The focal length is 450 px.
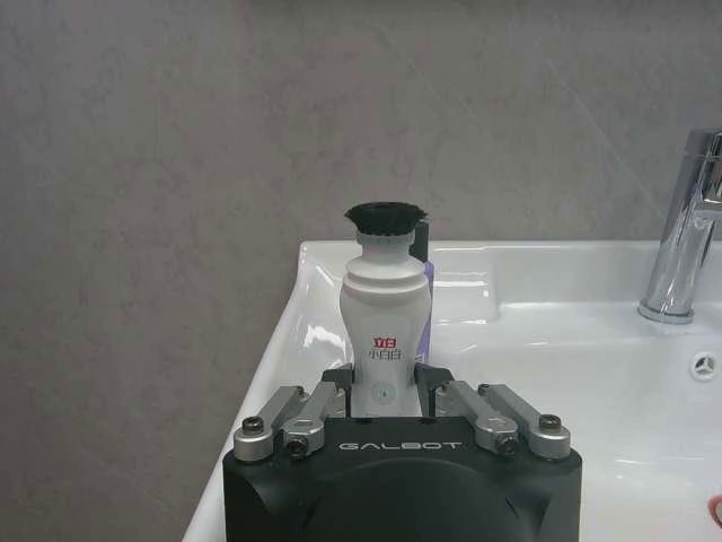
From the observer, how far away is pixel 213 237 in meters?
0.49

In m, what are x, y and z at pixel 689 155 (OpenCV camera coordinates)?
(0.301, -0.111, 0.406)

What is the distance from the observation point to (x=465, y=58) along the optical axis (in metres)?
0.43

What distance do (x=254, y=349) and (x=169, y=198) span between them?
0.20m

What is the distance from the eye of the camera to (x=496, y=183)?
0.47 metres

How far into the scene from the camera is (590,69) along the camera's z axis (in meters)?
0.44

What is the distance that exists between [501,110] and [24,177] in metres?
0.51

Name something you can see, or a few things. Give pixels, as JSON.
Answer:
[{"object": "black cap", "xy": [386, 219]}]

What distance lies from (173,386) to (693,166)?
1.997 feet

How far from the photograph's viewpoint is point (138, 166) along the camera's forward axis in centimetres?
46.8

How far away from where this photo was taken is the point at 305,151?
0.46 metres

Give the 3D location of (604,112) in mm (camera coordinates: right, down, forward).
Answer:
(245, -166, 449)

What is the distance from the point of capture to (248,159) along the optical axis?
46.4 cm

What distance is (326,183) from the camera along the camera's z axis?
47.1cm

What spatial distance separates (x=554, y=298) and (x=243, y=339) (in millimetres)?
352
